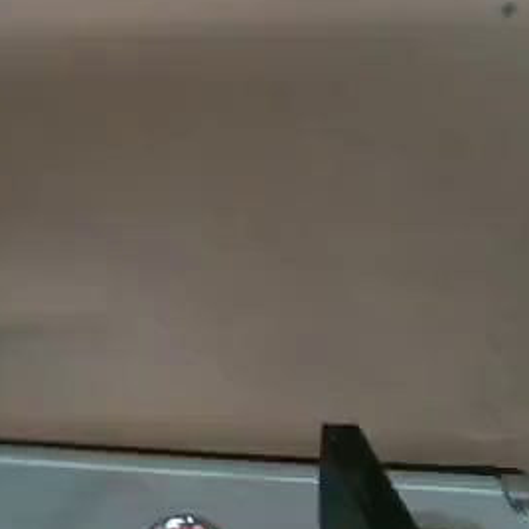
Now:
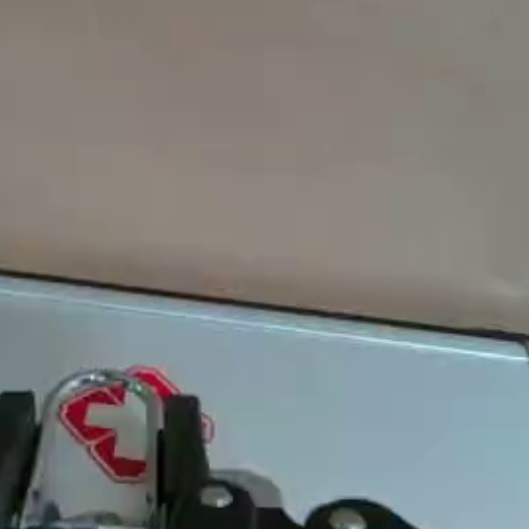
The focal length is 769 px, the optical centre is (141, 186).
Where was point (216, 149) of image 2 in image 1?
[231, 342]
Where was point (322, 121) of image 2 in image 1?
[311, 316]
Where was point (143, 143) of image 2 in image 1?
[174, 341]
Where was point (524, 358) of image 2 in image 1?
[499, 491]
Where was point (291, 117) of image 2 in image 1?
[286, 315]
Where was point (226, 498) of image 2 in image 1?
on the gripper
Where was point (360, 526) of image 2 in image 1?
on the gripper
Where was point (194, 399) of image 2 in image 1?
on the gripper
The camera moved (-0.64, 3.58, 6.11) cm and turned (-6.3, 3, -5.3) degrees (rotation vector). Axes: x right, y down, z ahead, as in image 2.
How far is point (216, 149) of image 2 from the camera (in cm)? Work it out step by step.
In image 1: (231, 342)
Lens distortion: small
Corrected for the turn = (231, 342) rotated by (6.3, -3, 5.3) degrees = (179, 261)
Parallax in y = 261 − 149 = 112 px
Pixels from centre = 261 − 186 = 75 px
Depth = (focal length × move down − pixels from centre × move ahead) / parallax = (769 × 3.58 − 75 × 6.11) / 112 = (2753.02 − 458.25) / 112 = 2294.77 / 112 = 20.5 cm
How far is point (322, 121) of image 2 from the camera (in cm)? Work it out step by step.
In image 1: (311, 316)
Lens distortion: small
Corrected for the turn = (311, 316) rotated by (6.3, -3, 5.3) degrees = (259, 242)
Parallax in y = 242 − 121 = 121 px
Pixels from centre = 242 − 186 = 56 px
Depth = (focal length × move down − pixels from centre × move ahead) / parallax = (769 × 3.58 − 56 × 6.11) / 121 = (2753.02 − 342.16) / 121 = 2410.86 / 121 = 19.9 cm
